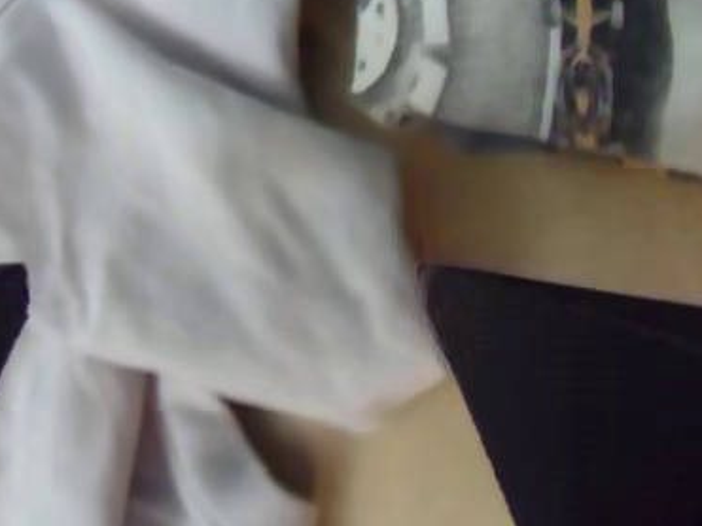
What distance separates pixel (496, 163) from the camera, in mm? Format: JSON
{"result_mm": 162}
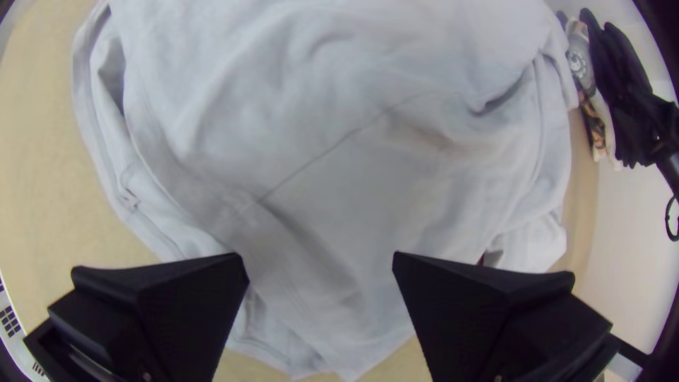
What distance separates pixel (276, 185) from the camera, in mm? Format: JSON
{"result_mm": 153}
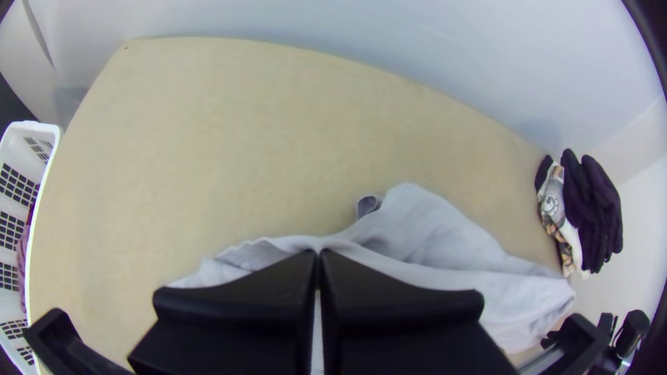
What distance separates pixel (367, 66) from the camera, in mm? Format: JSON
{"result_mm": 379}
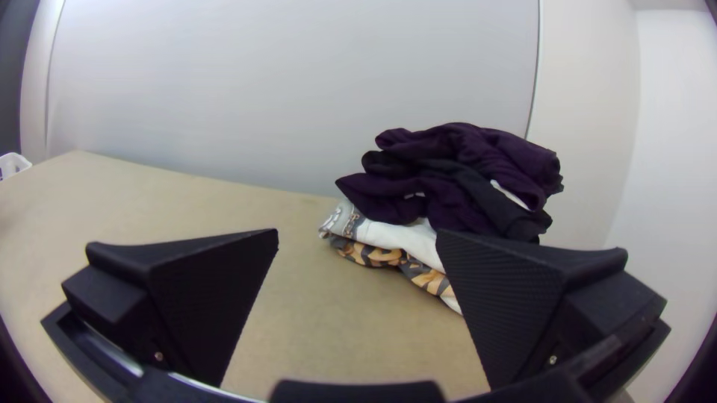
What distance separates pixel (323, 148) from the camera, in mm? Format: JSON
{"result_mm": 600}
